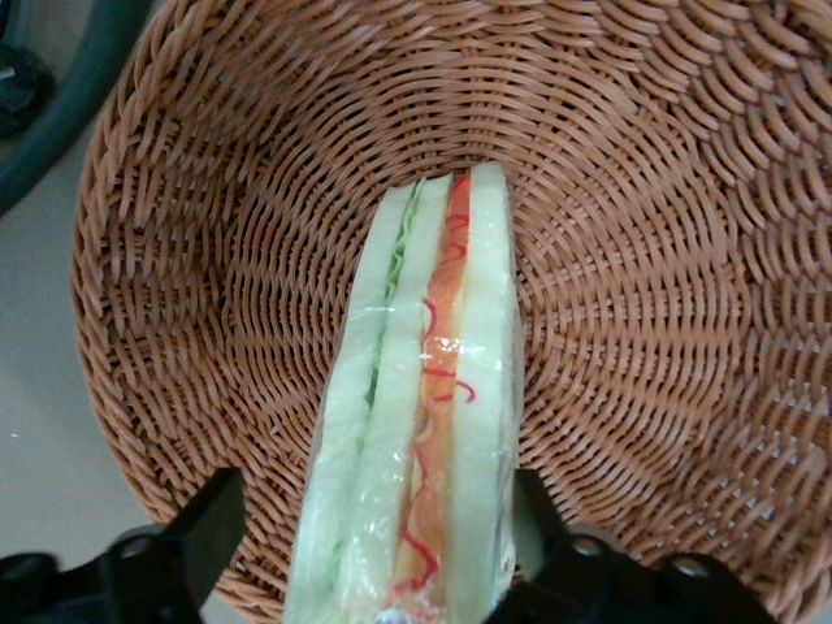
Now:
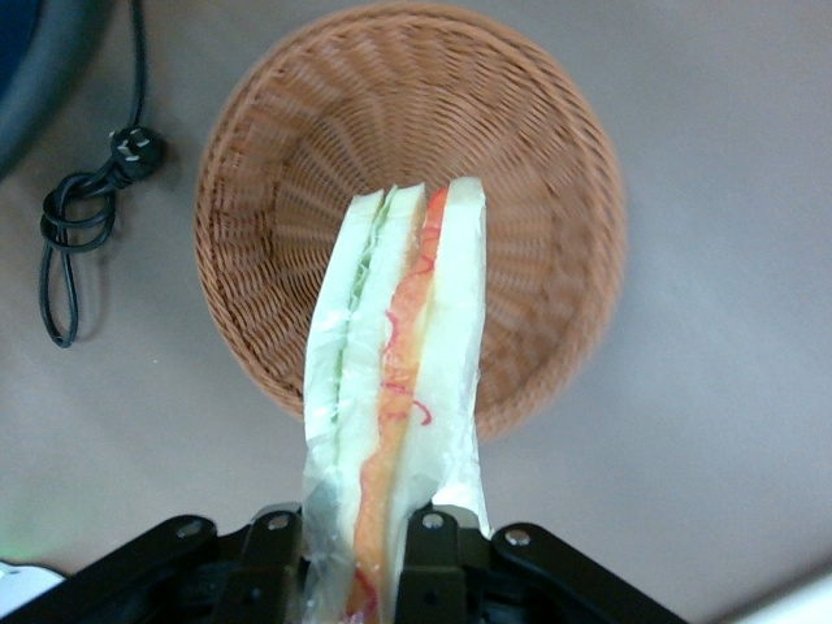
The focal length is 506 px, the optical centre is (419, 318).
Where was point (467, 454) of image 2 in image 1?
moved
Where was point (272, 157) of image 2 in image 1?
[236, 136]
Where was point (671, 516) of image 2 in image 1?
out of view
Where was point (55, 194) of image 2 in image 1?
out of view
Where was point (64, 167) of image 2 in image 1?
out of view
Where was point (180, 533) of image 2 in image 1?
on the gripper
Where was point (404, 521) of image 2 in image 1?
moved
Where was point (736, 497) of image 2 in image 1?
out of view
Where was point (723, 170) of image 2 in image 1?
out of view
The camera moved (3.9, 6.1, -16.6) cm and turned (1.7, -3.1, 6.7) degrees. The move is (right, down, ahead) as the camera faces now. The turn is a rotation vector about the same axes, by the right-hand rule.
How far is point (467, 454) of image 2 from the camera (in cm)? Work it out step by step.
Same point in image 1: it moved, so can't triangulate
Estimated depth ~ 13.9 cm
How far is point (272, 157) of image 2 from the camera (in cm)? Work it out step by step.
Same point in image 1: (236, 136)
Lens distortion: small
With the camera's turn undone = (236, 136) rotated by (-1.7, 3.1, -6.7) degrees = (249, 176)
Parallax in x = 249 - 272 = -23 px
Pixels from centre = 249 - 419 = -170 px
Depth = (focal length * move right - pixels from centre * move ahead) / parallax = (506 * 3.9 - (-170) * (-16.6)) / (-23) = (1973.4 - 2822) / (-23) = -848.6 / (-23) = 36.9 cm
